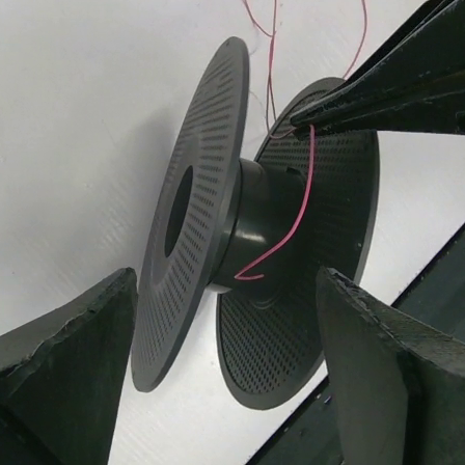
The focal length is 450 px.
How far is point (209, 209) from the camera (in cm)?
17.7
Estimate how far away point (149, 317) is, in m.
0.219
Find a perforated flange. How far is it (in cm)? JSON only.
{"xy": [187, 236], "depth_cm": 19.5}
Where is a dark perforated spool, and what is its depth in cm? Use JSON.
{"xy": [266, 336], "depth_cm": 23.1}
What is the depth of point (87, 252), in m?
0.344
